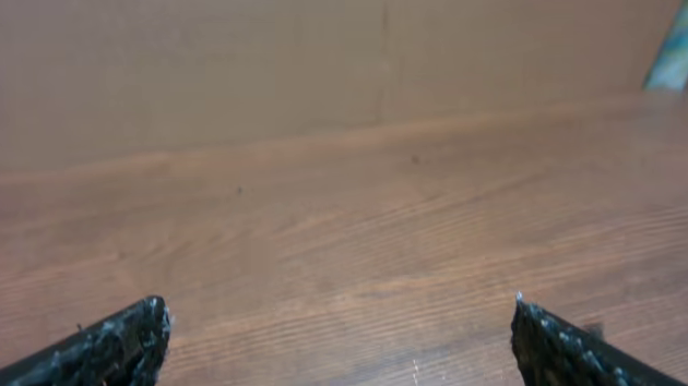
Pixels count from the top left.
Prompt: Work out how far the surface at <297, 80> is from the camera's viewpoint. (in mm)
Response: It's about 592 millimeters away.

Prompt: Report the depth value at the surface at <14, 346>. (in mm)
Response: Depth: 277 millimeters.

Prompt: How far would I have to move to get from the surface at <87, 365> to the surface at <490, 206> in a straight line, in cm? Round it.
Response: roughly 43 centimeters

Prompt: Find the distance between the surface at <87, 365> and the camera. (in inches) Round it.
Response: About 3 inches from the camera.

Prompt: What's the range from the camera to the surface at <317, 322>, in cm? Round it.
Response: 29 centimeters from the camera.

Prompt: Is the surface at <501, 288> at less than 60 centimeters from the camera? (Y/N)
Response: Y

